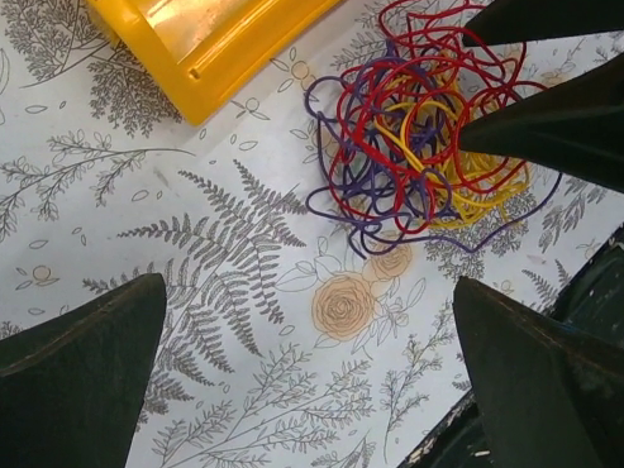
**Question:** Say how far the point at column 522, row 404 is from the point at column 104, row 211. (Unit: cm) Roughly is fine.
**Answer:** 21cm

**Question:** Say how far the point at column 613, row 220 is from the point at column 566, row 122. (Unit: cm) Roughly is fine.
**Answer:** 20cm

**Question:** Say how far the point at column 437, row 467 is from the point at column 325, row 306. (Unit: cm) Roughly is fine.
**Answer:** 16cm

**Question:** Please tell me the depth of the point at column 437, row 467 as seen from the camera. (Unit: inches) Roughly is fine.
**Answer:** 14in

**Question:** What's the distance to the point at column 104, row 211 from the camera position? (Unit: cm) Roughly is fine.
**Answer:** 24cm

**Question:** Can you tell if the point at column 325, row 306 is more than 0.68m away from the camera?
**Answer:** No

